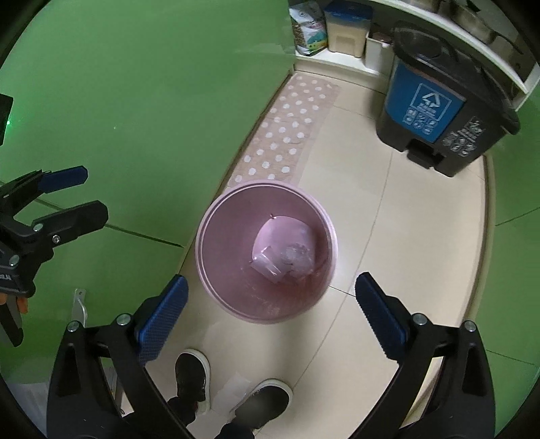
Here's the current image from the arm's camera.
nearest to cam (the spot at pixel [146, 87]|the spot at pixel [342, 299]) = spot at pixel [146, 87]
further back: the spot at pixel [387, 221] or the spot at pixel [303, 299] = spot at pixel [387, 221]
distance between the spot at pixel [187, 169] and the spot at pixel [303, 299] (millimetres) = 370
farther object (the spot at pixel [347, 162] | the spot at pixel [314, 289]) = spot at pixel [347, 162]
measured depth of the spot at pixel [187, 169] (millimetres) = 445
